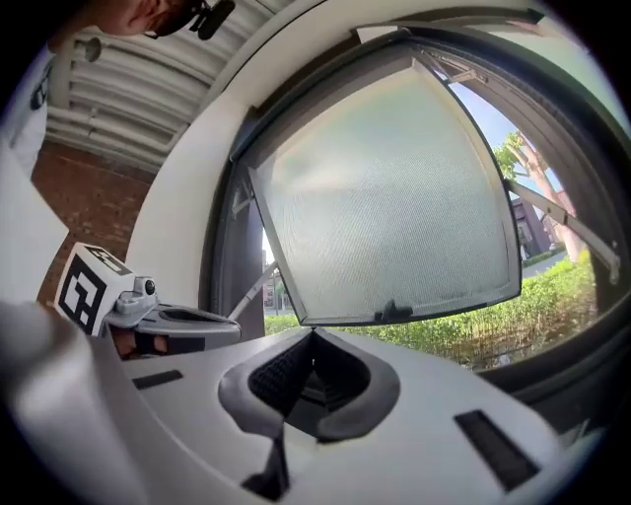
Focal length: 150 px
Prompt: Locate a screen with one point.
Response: x=394, y=197

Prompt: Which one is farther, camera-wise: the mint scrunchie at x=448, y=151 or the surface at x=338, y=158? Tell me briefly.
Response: I can't answer that: there isn't a mint scrunchie in the photo.

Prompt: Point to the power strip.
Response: I can't see the power strip here.

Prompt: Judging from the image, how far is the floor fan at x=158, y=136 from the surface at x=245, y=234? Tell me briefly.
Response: I can't answer that: there isn't a floor fan in the photo.

